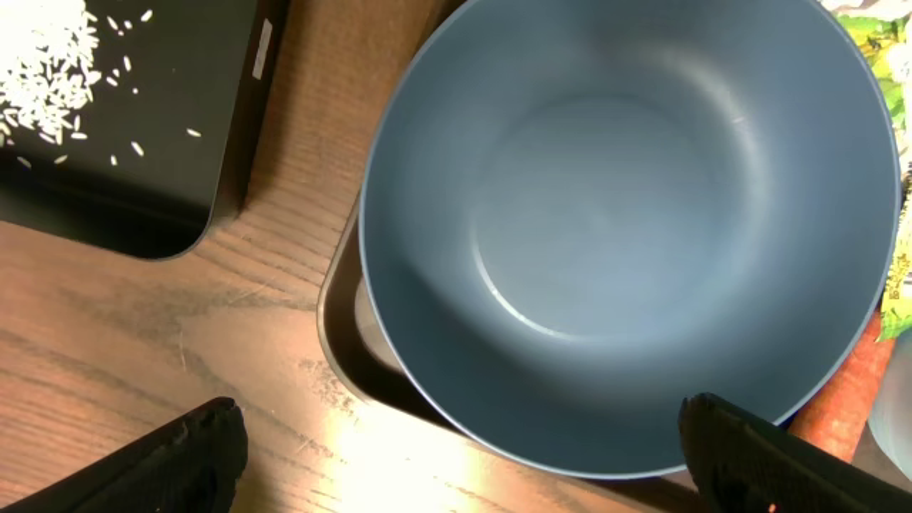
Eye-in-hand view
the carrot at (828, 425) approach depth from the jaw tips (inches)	3
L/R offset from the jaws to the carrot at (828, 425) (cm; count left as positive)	-17
